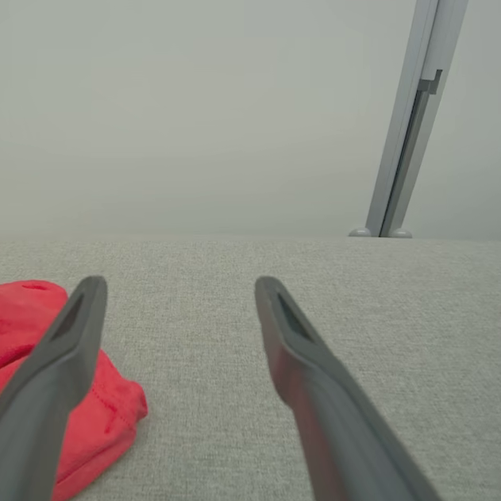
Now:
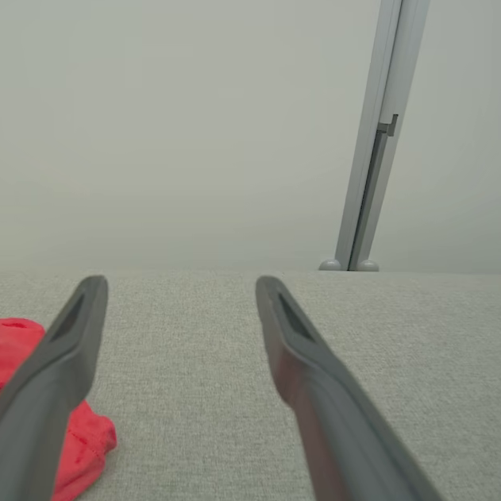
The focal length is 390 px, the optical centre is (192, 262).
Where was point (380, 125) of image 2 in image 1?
[422, 82]
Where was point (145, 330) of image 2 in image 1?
[173, 295]
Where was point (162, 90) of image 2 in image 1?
[185, 43]
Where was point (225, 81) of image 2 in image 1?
[254, 32]
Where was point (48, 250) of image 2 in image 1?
[66, 217]
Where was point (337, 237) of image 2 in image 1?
[369, 204]
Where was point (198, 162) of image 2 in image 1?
[222, 123]
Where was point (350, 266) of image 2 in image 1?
[382, 233]
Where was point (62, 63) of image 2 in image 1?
[79, 16]
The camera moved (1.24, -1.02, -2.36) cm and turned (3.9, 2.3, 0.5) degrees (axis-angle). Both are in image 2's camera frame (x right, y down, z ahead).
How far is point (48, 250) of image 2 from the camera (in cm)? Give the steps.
In image 1: (66, 217)
Lens distortion: small
With the camera's turn undone = (66, 217) rotated by (-3.9, -2.3, -0.5) degrees = (49, 244)
Parallax in y = 244 - 250 = -6 px, too small to triangulate
Estimated depth ~ 74.3 cm
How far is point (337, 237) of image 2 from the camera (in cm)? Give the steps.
In image 1: (369, 204)
Lens distortion: small
With the camera's turn undone = (369, 204) rotated by (-3.9, -2.3, -0.5) degrees = (349, 230)
Parallax in x = 349 - 337 = 12 px
Pixels from centre = 349 - 192 = 157 px
Depth = (focal length * move right - pixels from centre * move ahead) / parallax = (390 * 1.24 - 157 * (-2.36)) / 12 = (483.6 - (-370.52)) / 12 = 854.12 / 12 = 71.2 cm
